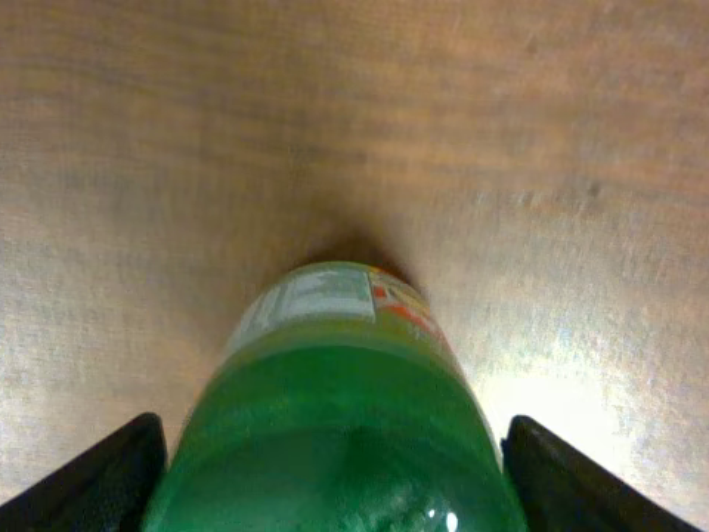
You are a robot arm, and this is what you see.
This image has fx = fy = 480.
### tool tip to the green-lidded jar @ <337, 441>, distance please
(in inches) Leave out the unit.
1.0

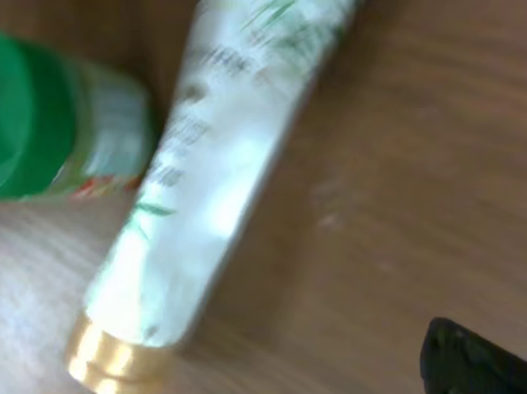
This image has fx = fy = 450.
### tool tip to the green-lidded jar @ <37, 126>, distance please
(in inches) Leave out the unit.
4.1

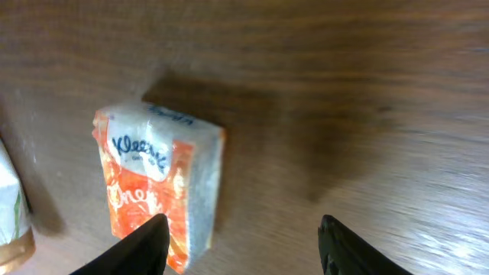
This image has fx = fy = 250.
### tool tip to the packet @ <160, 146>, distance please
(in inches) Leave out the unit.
1.7

